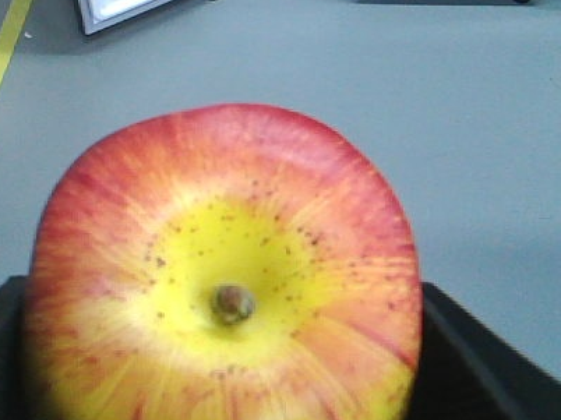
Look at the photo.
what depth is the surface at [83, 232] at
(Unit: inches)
4.2

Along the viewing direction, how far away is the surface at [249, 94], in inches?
63.8

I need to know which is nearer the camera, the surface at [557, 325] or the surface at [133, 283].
surface at [133, 283]

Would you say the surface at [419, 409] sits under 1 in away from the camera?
No.

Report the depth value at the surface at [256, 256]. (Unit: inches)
4.4

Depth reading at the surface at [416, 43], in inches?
68.1

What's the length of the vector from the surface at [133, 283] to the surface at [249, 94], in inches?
61.0

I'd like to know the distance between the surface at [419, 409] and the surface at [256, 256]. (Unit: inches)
1.5

